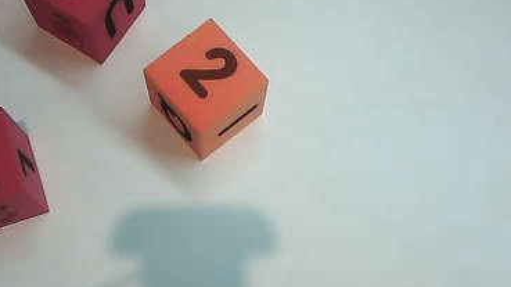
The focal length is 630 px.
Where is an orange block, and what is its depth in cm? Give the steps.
Location: (207, 88)
Endpoints: (171, 48), (242, 128)
Size in pixels = sqrt((242 - 171)^2 + (128 - 48)^2) = 107 px
Physical size: about 6.4 cm
Depth = focal length * physical size / size in pixels = 630 * 6.4 / 107 = 37.7 cm
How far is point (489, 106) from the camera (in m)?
0.410
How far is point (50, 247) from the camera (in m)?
0.371
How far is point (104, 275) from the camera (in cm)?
36.8
